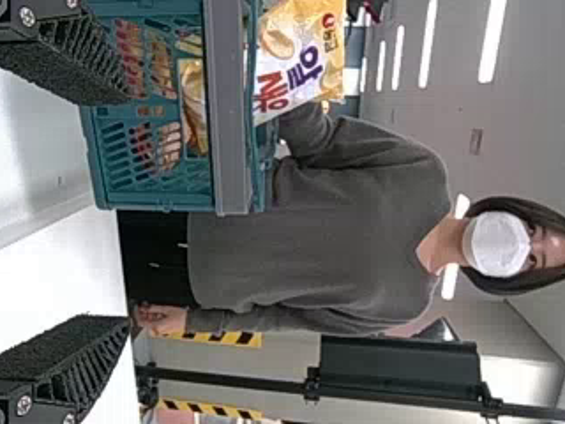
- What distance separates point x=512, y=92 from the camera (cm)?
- around 324.1 cm
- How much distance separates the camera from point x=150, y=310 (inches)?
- around 34.4 in
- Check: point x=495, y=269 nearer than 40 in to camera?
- yes
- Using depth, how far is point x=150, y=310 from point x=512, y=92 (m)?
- around 3.481 m
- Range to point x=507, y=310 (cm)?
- around 301.1 cm
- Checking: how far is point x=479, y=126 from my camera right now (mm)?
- around 3850 mm
